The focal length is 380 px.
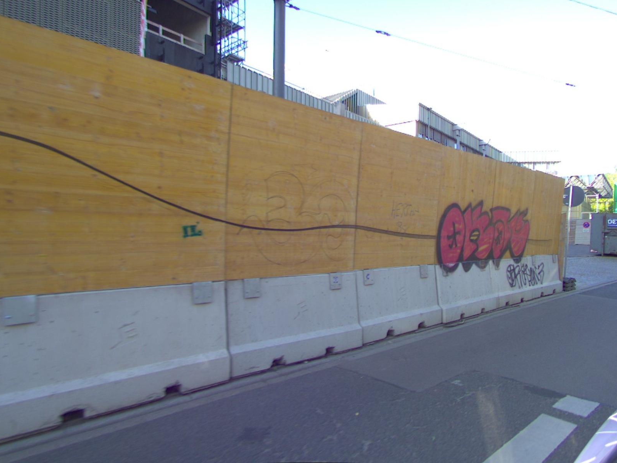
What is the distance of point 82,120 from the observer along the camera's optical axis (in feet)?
10.6

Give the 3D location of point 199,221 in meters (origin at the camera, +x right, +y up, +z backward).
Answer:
(-1.11, 0.10, -3.93)

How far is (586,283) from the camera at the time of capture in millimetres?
11946

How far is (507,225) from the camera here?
325 inches

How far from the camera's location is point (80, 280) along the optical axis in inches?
128

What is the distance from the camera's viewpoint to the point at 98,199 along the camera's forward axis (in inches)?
132

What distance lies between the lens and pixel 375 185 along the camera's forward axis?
18.2 ft

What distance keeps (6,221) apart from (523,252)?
31.6ft

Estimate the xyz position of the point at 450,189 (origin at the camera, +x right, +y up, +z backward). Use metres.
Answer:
(2.54, 0.72, -6.78)

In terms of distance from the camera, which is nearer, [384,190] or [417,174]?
[384,190]

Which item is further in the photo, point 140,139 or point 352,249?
point 352,249

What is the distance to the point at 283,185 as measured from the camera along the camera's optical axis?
15.0 ft

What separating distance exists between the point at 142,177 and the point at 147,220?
0.38 metres

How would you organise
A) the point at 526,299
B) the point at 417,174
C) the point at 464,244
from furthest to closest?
the point at 526,299
the point at 464,244
the point at 417,174

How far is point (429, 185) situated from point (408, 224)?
2.61 feet

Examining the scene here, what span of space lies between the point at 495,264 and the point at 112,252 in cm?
727

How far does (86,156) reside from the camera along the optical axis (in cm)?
328

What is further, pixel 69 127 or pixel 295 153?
pixel 295 153

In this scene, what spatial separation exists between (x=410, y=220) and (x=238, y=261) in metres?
3.10

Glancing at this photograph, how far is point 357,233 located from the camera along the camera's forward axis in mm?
5422

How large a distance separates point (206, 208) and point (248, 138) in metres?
0.88

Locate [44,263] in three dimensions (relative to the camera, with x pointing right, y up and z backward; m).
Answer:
(-2.12, -0.25, -3.12)

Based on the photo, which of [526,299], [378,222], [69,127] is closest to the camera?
[69,127]
